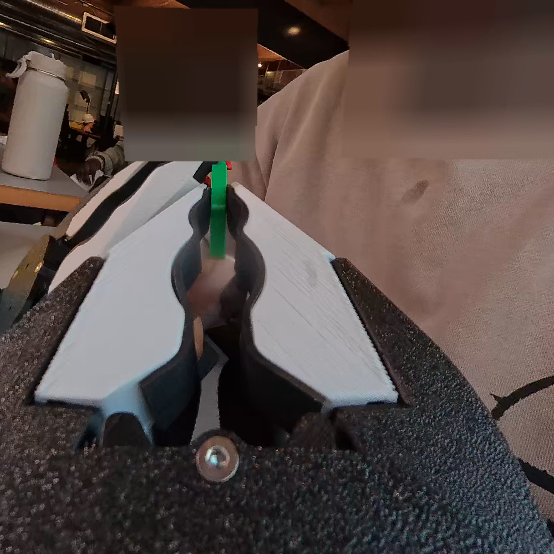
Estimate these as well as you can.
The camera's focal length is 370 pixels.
depth from camera for the spot at (150, 330)
75 mm or so.

Hey, which is nearer the camera, the beige sweatshirt at (496, 286) or the white bottle at (35, 115)?
It looks like the beige sweatshirt is nearer.

I want to know how far the spot at (160, 371) is from the camera.
68 mm, roughly.

Report the depth difference of the spot at (226, 341) with respect to the spot at (289, 427).
Looks like 361 mm.

Need the farther of the spot at (493, 179) and the spot at (268, 349) from the camera.
I think the spot at (493, 179).

Tell me how far into the scene the spot at (147, 291) sits, measured from the camera.
It's 83 mm away.

